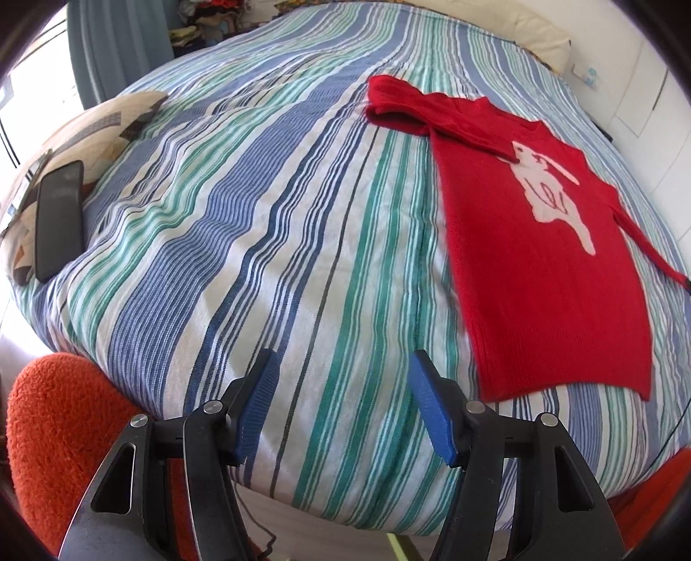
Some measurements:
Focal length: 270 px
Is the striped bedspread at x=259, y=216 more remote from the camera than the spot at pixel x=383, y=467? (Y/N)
Y
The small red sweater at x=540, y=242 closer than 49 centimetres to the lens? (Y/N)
Y
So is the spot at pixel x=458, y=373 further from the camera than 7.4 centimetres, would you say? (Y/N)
Y
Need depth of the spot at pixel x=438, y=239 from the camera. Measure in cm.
Approx. 19.6 centimetres
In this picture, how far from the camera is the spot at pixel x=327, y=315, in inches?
Approx. 6.3 inches
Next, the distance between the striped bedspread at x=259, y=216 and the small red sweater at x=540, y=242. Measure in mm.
Approx. 259 millimetres
